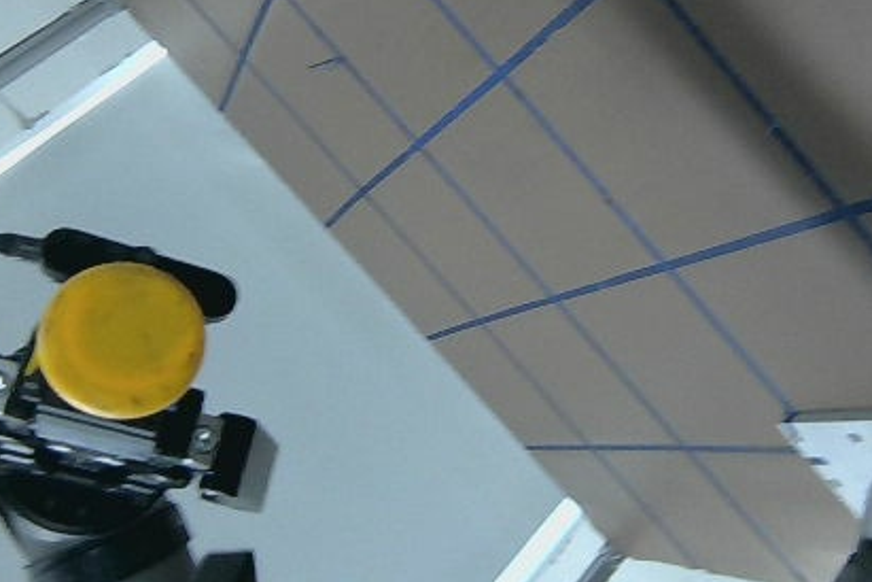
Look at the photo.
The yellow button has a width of 3.8 centimetres.
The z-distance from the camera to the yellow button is 23.8 centimetres.
